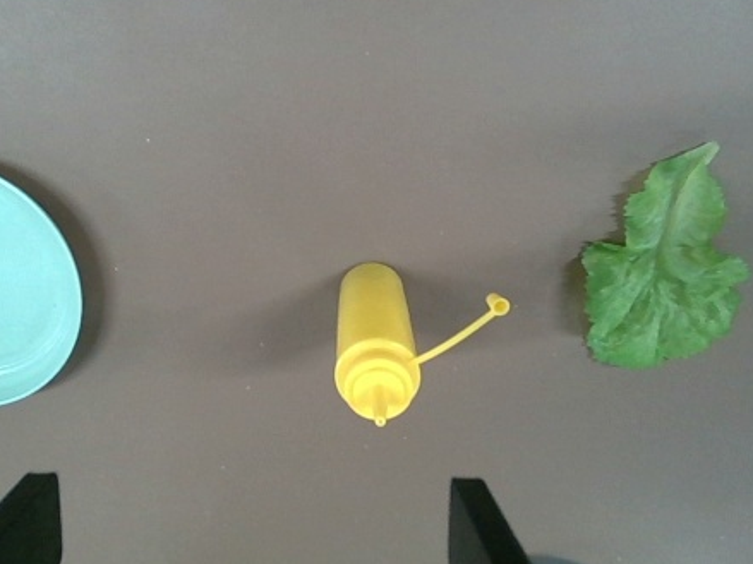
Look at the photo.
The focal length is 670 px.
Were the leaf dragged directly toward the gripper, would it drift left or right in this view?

left

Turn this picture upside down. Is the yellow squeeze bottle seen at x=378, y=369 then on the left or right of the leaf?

right

